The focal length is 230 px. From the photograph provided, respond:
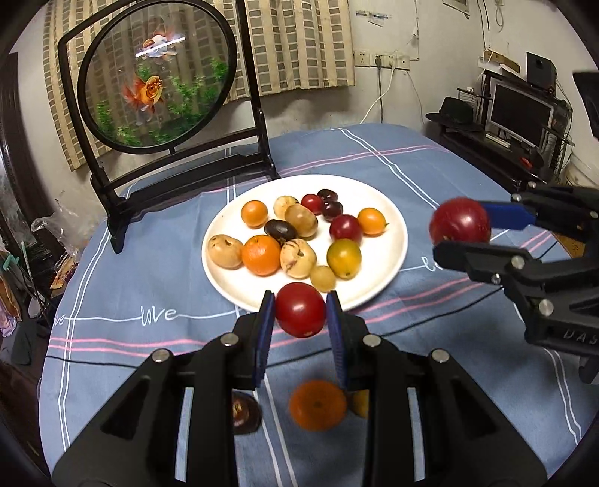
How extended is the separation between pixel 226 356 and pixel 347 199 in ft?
0.995

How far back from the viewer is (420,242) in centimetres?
27.3

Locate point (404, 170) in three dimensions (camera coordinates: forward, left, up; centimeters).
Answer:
(38.9, -19.8, 12.6)

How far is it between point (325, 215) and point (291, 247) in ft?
0.299

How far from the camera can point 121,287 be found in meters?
0.265

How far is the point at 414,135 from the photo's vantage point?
532mm

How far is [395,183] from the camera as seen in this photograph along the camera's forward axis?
36.5 cm

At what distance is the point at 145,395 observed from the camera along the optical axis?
1.87 inches

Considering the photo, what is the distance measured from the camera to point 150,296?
0.249 m

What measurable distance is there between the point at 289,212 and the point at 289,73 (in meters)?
0.828

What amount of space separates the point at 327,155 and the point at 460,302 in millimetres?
379

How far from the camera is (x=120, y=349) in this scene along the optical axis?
0.190m

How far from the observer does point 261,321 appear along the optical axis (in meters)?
0.092

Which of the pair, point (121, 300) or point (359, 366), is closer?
point (359, 366)

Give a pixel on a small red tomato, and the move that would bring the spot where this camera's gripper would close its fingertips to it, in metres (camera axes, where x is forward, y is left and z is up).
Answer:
(300, 315), offset (-0.018, -0.001, -0.005)

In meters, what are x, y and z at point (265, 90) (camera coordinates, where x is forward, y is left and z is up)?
(0.784, 0.138, 0.593)

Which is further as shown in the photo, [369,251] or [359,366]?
[369,251]

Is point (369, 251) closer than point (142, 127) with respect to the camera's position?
Yes
